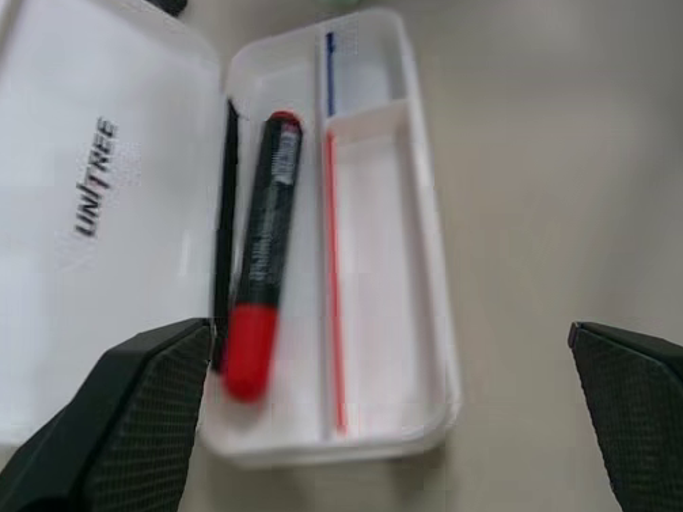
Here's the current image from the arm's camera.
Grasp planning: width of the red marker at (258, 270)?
0.5 in
